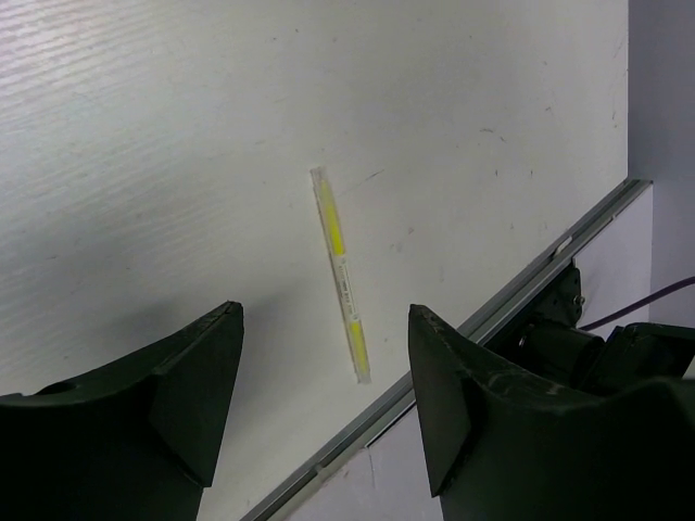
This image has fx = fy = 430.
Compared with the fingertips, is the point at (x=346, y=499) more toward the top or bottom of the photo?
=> Bottom
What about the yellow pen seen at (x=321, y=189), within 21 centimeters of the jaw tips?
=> Yes
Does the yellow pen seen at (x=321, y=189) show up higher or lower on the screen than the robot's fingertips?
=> Higher
